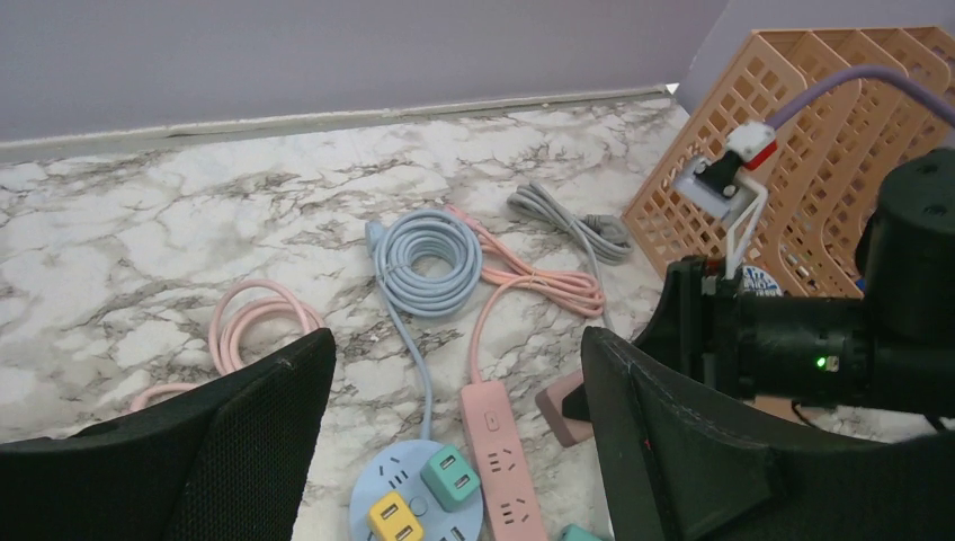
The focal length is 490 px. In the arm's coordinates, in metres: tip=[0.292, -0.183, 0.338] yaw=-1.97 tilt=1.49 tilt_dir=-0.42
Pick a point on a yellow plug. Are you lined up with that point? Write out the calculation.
Yellow plug: pixel (386, 512)
Where the gripper would land, going straight down: (388, 499)
Gap right in the image: about 0.000 m
Gap up in the image: about -0.009 m
Image right, in the arm's axes = (cos(yaw), sin(yaw)) = (cos(-1.97), sin(-1.97)) = (-0.389, -0.921)
Image up, in the arm's axes = (-sin(yaw), cos(yaw)) = (0.921, -0.389)
Move = gap right * image right + gap up * image up = 0.000 * (-0.389, -0.921) + (-0.009) * (0.921, -0.389) = (-0.008, 0.004) m
New position = tip + move = (0.292, -0.183) + (-0.008, 0.004) = (0.284, -0.179) m
Distance to move = sqrt((-0.008)^2 + 0.004^2) = 0.009 m
Lined up (within 0.02 m)? 0.009 < 0.02, so yes
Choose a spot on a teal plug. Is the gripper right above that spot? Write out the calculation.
Teal plug: pixel (452, 481)
Where the gripper would land, going straight down: (388, 499)
Gap right in the image: about 0.047 m
Gap up in the image: about 0.013 m
Image right, in the arm's axes = (cos(yaw), sin(yaw)) = (cos(-1.97), sin(-1.97)) = (-0.389, -0.921)
Image up, in the arm's axes = (-sin(yaw), cos(yaw)) = (0.921, -0.389)
Move = gap right * image right + gap up * image up = 0.047 * (-0.389, -0.921) + 0.013 * (0.921, -0.389) = (-0.006, -0.048) m
New position = tip + move = (0.292, -0.183) + (-0.006, -0.048) = (0.286, -0.231) m
Distance to move = sqrt((-0.006)^2 + (-0.048)^2) = 0.048 m
Lined up (within 0.02 m)? 0.048 >= 0.02, so no
